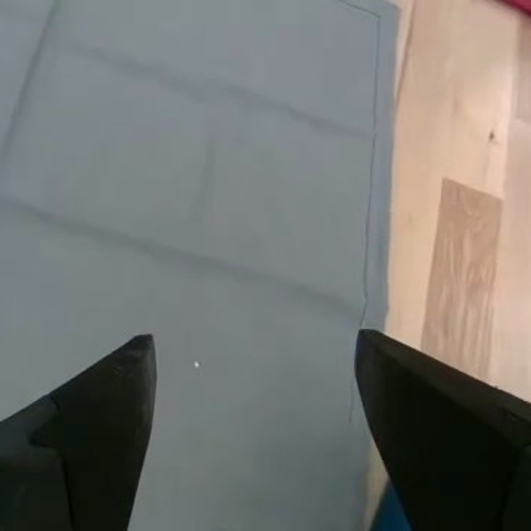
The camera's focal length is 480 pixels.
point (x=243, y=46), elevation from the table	0.0 cm.
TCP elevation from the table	14.3 cm.
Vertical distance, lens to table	24.8 cm.
